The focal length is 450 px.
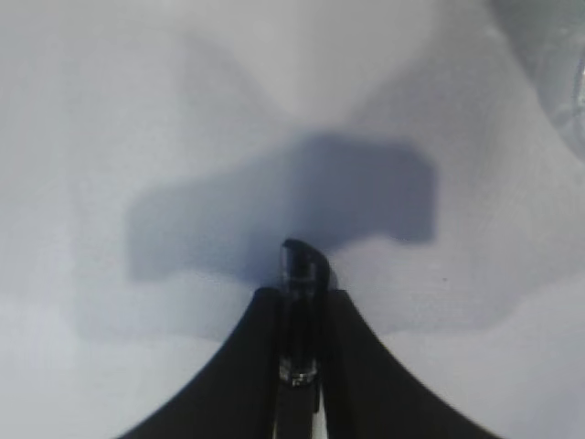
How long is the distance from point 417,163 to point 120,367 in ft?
0.319

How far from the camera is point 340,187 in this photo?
0.116m

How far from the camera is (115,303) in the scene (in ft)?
0.393

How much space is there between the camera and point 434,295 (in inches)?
4.95

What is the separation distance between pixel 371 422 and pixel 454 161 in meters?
0.074

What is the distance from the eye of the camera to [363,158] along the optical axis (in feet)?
0.375

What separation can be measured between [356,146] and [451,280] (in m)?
0.047

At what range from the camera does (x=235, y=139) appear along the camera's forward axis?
0.111 meters

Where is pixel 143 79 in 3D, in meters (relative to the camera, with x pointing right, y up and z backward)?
(-0.035, 0.029, -0.106)

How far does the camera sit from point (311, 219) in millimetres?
117

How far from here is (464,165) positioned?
11.7 centimetres

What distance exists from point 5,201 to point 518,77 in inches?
5.09

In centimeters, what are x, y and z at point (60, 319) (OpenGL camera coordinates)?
(-6.1, -3.0, -12.0)

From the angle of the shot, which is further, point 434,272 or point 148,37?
point 434,272

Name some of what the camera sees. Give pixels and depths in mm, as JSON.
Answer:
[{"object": "pen", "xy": [300, 268], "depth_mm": 113}]

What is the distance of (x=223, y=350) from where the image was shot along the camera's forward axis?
0.088 meters

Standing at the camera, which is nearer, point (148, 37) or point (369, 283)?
point (148, 37)
